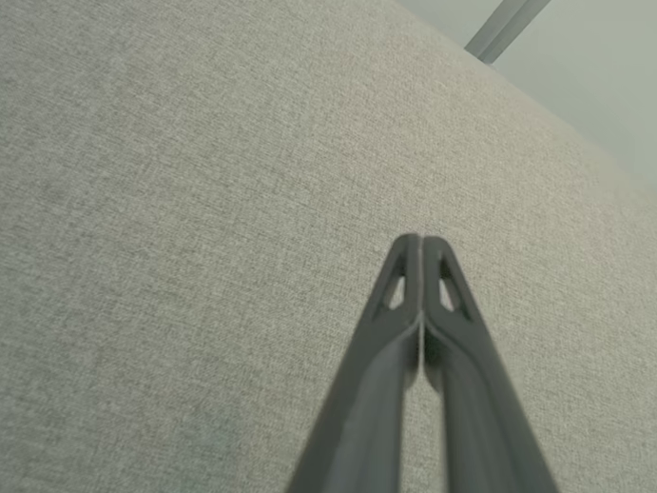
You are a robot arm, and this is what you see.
What's the depth of the spot at (521, 97) in this frame (cm)?
=> 40.3 cm.
Let me know the depth of the spot at (143, 262). [cm]
=> 17.6 cm.
How far into the scene is the spot at (202, 334), counting from the camera (cm)?
=> 17.3 cm.
How far back from the lens is the spot at (590, 395) (cm)?
=> 23.7 cm.
How much more distant from the viewpoint is the spot at (570, 367) than the spot at (5, 469) (cm)?
=> 10.2 cm.
What's the z-distance of the spot at (464, 180) from the camera (cm)?
=> 27.8 cm.
Taking depth into account, what's the distance between the spot at (143, 262) and the spot at (570, 367) (cm)?
=> 21.6 cm.
